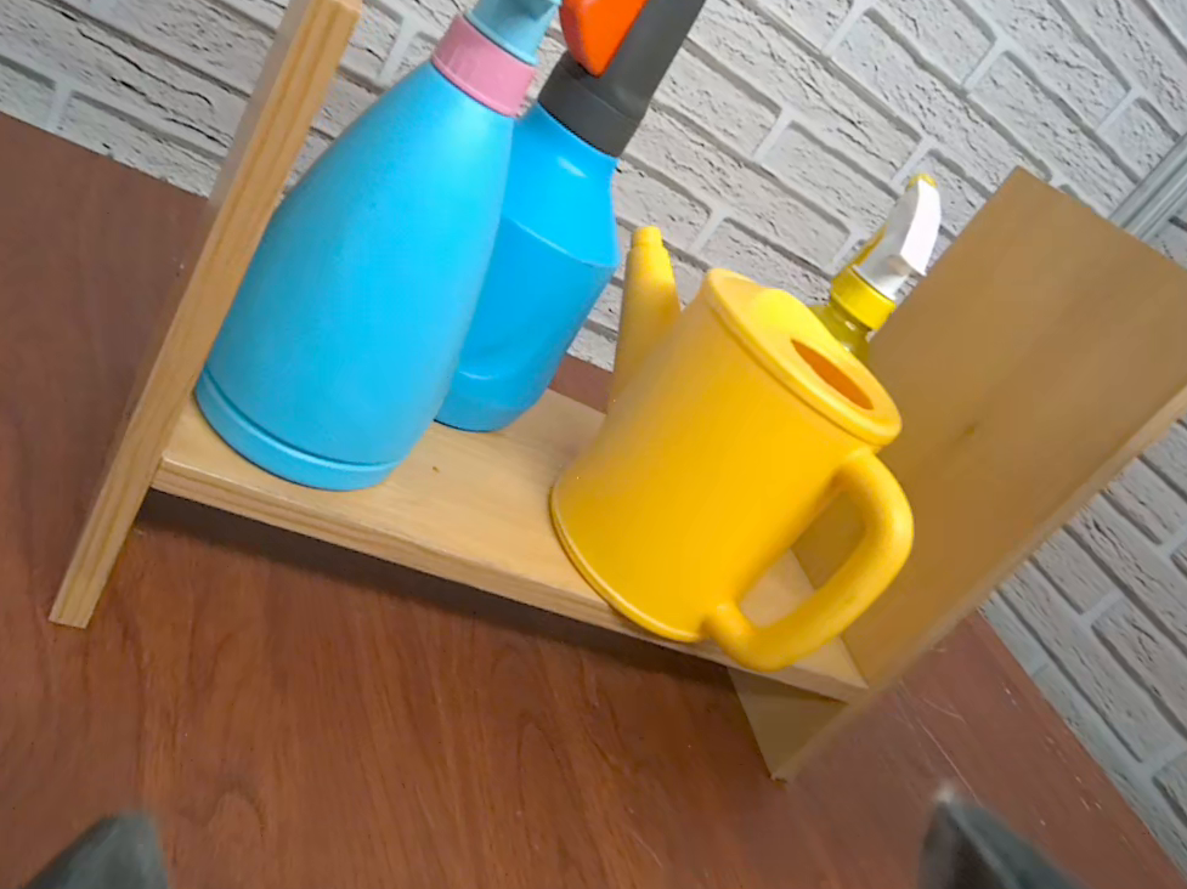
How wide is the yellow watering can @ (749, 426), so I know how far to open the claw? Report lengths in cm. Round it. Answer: Maybe 12 cm.
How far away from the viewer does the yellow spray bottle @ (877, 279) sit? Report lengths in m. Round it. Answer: Close to 0.41 m.
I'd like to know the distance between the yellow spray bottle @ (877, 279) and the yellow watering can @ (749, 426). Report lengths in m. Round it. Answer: 0.15 m
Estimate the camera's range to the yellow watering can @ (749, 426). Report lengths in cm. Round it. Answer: Its depth is about 31 cm.
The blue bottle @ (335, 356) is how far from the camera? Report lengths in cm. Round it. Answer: I'd estimate 27 cm.
